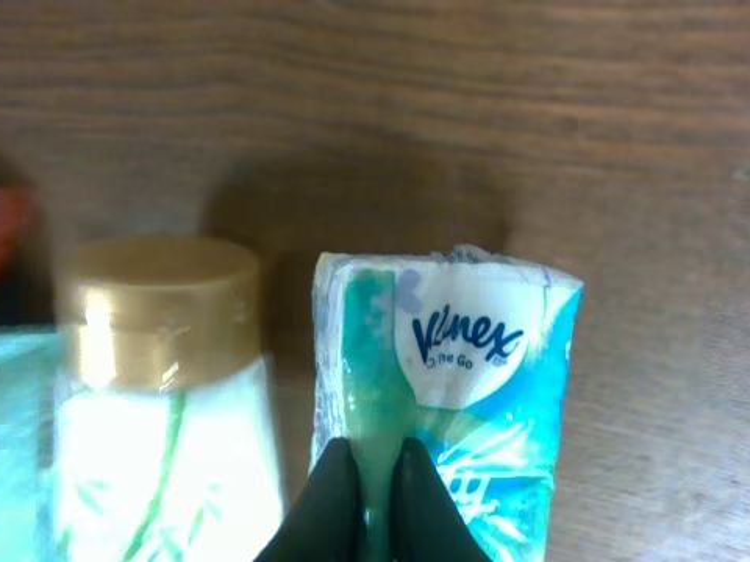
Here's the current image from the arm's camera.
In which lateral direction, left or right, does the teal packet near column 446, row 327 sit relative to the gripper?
Should be right.
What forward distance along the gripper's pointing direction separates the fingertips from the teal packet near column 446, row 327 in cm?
0.5cm more.
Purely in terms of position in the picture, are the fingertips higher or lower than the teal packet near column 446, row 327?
The fingertips are lower in the picture.
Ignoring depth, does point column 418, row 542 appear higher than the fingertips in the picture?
No.
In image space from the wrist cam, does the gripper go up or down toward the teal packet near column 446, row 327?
That's a move up.
